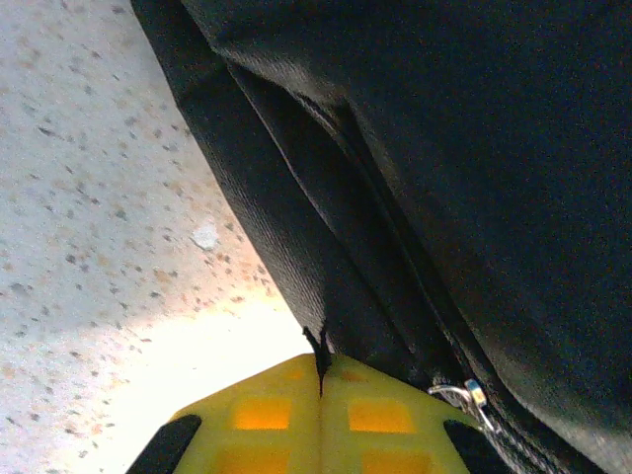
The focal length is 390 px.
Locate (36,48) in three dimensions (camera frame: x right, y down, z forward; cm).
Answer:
(-7.8, -5.2, 10.6)

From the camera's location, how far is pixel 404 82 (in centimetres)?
11.5

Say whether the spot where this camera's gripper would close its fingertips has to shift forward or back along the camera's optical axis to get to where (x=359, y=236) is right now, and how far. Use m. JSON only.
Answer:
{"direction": "forward", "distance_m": 0.020}

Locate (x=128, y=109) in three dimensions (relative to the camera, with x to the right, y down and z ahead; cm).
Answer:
(-5.5, -3.7, 11.2)

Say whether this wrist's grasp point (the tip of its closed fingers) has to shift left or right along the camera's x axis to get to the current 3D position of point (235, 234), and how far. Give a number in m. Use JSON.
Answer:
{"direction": "left", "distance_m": 0.027}

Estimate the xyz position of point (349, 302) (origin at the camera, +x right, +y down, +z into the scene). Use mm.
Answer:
(10, 19, 111)

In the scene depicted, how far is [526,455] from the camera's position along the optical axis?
0.350ft

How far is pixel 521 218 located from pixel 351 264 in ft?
0.182

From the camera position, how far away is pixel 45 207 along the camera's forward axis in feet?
0.367

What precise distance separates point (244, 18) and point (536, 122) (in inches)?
3.83

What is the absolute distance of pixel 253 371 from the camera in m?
0.129

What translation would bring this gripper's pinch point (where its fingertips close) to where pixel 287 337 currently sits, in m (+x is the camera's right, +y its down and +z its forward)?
(-0.011, 0.000, 0.037)

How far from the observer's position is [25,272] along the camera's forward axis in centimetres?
11.3

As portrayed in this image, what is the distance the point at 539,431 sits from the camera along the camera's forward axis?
0.348ft

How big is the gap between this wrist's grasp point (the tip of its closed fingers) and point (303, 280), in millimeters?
30

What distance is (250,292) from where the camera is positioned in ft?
0.413

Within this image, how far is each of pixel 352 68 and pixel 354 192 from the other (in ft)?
0.116

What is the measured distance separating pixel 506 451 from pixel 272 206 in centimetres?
9.6

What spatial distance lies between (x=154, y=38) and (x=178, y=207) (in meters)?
0.049

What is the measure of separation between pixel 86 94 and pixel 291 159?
0.203 ft

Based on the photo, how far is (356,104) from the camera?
107 millimetres

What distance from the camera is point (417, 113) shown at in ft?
0.374
